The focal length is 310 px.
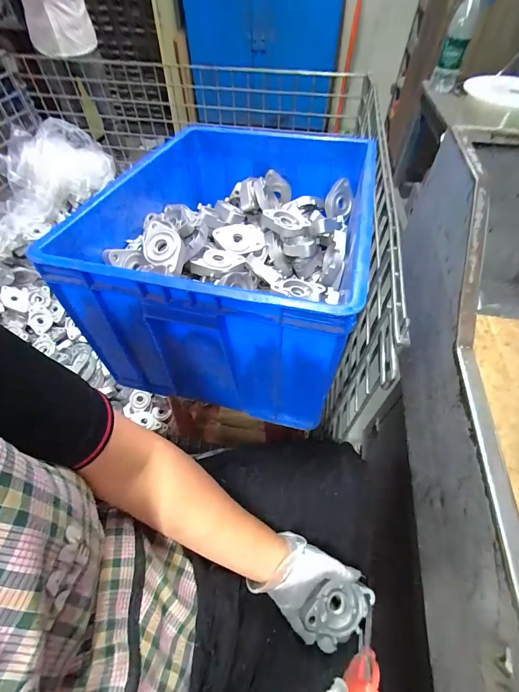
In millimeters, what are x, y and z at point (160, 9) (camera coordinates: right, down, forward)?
(-560, -1912, 1765)

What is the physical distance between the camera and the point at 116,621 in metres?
0.291

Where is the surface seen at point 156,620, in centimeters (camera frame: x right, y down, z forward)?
(-10.5, 28.0, 31.7)

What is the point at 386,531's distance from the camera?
0.681m

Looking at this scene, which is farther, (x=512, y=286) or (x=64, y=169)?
(x=64, y=169)

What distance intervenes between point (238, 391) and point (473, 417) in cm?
32.2

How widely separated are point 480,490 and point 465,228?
0.880 ft

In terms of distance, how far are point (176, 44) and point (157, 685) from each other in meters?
2.800

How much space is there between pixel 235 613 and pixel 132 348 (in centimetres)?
38.3

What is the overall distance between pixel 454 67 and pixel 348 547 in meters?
2.018

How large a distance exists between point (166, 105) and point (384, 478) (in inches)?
50.69

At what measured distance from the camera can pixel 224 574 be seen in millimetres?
386

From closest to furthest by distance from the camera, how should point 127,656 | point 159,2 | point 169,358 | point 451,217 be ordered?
point 127,656 → point 451,217 → point 169,358 → point 159,2

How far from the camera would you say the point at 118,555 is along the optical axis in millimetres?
328

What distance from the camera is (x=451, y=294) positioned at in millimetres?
359

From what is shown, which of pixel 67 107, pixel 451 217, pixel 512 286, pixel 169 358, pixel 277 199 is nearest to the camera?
pixel 451 217

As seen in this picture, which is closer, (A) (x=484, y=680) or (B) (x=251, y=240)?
(A) (x=484, y=680)

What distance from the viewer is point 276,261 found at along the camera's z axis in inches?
24.82

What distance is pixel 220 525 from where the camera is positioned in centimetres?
37.5

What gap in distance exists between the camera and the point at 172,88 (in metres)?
1.016

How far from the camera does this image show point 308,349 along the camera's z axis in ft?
1.251

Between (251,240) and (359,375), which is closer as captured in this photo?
(359,375)

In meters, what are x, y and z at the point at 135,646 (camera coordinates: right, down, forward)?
(-0.116, 0.280, 0.289)
